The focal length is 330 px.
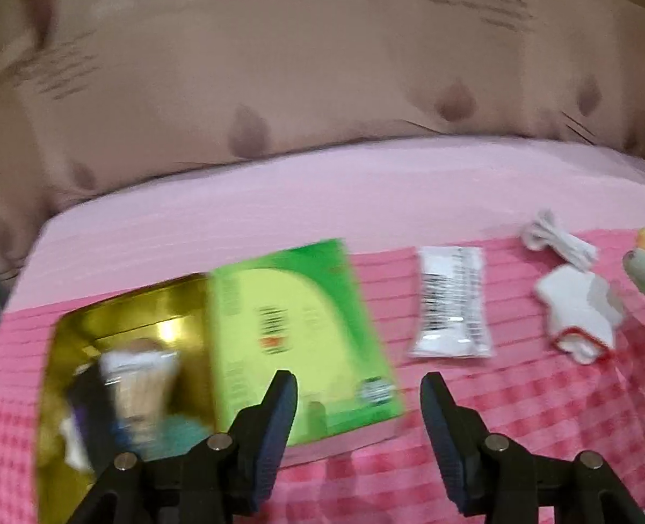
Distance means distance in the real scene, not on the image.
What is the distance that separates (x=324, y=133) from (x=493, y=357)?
34.3 centimetres

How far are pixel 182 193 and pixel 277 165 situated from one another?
13.6 centimetres

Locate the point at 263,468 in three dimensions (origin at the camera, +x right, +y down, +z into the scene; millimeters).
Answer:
(-17, 52, 72)

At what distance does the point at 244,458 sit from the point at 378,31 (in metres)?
0.43

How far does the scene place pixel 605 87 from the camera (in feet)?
1.13

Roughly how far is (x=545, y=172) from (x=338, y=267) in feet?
1.20

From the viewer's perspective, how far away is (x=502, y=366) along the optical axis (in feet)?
0.70

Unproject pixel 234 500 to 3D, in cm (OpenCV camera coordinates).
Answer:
(-2.2, 5.5, 6.1)

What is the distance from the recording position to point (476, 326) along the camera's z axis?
226mm

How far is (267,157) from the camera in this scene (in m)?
0.44

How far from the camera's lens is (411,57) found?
1.143 feet

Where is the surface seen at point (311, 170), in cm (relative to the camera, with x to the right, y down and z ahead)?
(-1.6, -11.5, 40.7)

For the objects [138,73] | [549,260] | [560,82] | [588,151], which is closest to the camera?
[549,260]

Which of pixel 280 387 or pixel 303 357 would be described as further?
pixel 303 357

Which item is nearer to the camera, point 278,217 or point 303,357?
point 303,357

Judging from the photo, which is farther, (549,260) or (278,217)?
(278,217)

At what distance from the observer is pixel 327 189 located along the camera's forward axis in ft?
1.24

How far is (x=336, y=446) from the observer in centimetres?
16.2

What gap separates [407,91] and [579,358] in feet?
1.22

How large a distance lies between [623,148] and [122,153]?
0.89 meters

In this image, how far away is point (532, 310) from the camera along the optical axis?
24.1 centimetres

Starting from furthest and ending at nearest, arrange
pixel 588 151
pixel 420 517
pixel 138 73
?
pixel 588 151
pixel 138 73
pixel 420 517

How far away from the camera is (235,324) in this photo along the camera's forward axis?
0.19 metres
